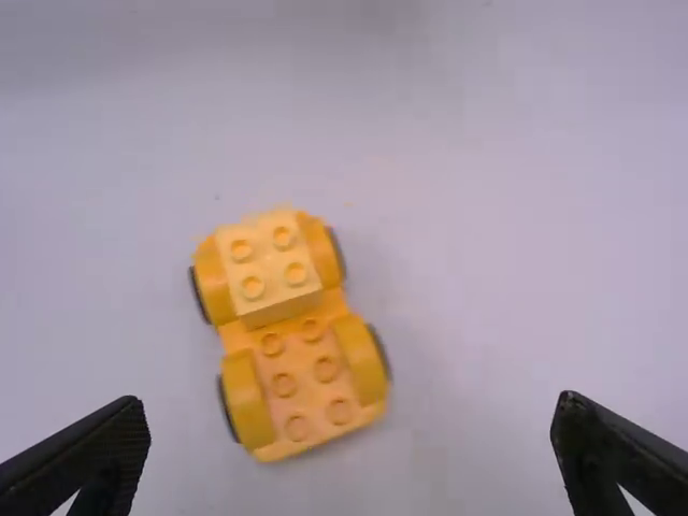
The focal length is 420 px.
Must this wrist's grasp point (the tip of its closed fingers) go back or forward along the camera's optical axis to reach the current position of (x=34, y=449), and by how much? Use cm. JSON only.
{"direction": "back", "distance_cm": 2.6}

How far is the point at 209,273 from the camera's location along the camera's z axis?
159 mm

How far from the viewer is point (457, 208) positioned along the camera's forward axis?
0.719 feet

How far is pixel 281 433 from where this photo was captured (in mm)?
146

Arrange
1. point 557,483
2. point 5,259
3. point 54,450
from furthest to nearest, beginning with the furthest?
point 5,259 → point 557,483 → point 54,450

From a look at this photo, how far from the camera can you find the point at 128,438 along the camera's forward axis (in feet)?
0.289

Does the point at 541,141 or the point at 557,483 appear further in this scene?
the point at 541,141

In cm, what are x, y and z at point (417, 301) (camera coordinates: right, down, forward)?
(3.3, 1.8, 19.5)

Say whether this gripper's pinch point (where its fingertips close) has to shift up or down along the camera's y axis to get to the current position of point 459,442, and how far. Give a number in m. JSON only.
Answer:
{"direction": "down", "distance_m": 0.037}

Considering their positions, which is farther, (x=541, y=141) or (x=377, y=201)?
(x=541, y=141)

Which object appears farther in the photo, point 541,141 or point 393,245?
point 541,141

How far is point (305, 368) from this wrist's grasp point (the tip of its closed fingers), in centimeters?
6.3

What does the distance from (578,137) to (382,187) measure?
0.412 feet

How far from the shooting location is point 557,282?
203mm

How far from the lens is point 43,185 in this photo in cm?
21.4

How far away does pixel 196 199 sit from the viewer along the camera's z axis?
214 mm

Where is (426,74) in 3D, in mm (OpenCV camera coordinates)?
(51, -118, 263)

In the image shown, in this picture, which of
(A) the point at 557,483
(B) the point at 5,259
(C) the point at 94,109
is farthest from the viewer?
(C) the point at 94,109

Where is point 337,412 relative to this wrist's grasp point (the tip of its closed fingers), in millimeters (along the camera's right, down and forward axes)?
(-4, 18, 55)

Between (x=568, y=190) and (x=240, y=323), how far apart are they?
0.185 metres

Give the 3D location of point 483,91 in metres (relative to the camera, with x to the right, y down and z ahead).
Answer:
(0.085, -0.106, 0.259)

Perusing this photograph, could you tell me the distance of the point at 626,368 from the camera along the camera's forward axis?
185mm

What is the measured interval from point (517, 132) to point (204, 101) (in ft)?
0.602

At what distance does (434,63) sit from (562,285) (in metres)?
0.160

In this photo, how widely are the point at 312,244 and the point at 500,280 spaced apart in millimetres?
95

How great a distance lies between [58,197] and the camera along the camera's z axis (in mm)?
211
